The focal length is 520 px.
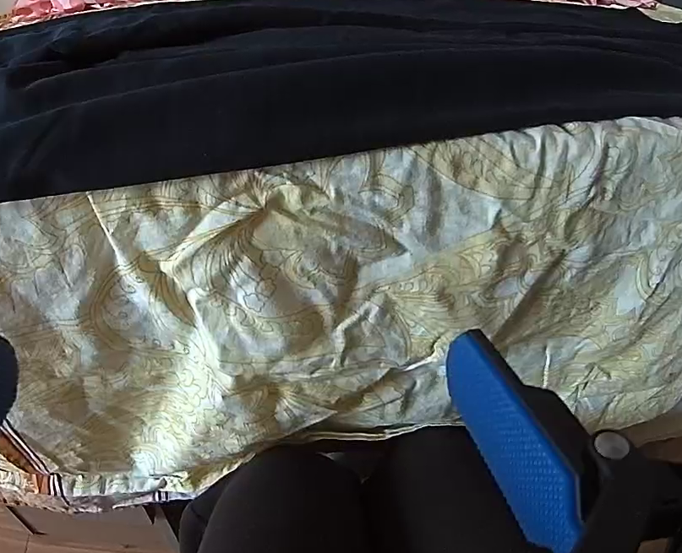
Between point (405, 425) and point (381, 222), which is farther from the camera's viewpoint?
point (405, 425)

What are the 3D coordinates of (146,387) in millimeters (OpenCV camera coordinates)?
(-136, 83, 350)

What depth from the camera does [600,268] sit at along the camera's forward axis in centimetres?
33.4

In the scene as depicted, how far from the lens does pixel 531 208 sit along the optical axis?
28.4 cm

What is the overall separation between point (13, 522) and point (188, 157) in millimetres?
877

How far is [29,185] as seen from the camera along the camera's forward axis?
212mm

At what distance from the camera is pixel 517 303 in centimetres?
32.9

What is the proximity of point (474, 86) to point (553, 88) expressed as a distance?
6.1 cm

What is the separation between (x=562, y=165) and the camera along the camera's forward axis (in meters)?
0.272

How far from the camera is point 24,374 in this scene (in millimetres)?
314

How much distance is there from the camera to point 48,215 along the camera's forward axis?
24.5 cm

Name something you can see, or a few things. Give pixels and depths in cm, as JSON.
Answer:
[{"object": "black pants", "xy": [236, 99], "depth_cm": 23.9}, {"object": "bed", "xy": [320, 284], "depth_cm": 29.0}]

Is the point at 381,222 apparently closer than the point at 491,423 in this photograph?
No

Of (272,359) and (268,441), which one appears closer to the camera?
(272,359)

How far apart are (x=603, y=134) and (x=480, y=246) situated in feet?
0.329

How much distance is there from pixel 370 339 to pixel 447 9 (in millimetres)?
335

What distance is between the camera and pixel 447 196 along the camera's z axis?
0.273 metres

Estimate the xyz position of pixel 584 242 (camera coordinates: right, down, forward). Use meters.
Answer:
(0.158, -0.016, 0.310)
